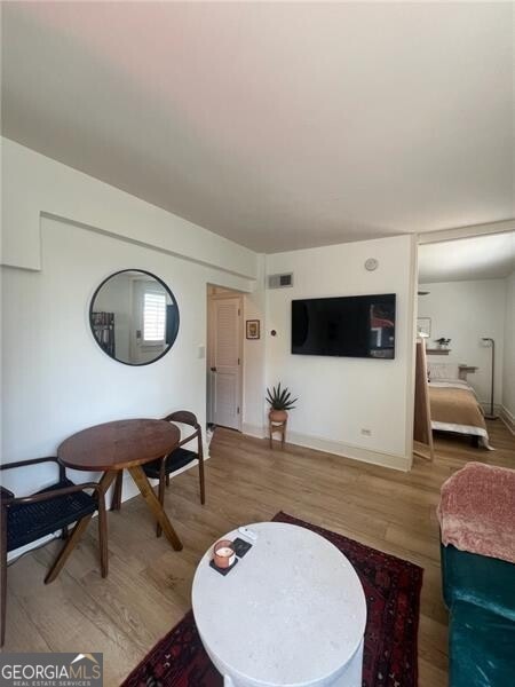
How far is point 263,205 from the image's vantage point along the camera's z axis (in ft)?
7.79

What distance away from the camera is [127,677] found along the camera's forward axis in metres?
1.15

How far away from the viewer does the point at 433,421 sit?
12.4ft

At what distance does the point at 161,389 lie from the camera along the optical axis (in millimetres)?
2697

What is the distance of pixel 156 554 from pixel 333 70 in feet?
9.09

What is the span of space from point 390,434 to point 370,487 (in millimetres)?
696

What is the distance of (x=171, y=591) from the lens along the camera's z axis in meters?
1.54

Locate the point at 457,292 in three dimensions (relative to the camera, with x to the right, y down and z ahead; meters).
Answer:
(3.99, -1.02, 5.49)

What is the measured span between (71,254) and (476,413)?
4753 mm

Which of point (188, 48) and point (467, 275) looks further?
point (467, 275)

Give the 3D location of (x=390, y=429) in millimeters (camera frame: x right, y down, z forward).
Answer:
(1493, 968, 3080)

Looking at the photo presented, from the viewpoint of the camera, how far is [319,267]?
3480mm

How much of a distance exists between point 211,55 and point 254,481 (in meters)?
2.98

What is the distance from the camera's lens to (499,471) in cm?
172

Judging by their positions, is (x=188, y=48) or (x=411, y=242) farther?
(x=411, y=242)

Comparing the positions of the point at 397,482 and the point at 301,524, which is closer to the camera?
the point at 301,524

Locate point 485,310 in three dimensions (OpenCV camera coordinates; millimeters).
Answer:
(4362, -623, 5254)

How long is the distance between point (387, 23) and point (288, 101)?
1.48 ft

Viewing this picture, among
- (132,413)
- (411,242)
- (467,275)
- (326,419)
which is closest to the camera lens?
(132,413)

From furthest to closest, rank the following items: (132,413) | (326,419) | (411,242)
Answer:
(326,419), (411,242), (132,413)

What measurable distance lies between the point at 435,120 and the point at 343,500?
2707 millimetres

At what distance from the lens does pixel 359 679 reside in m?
1.03

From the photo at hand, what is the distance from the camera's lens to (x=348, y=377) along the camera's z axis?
3.33 m
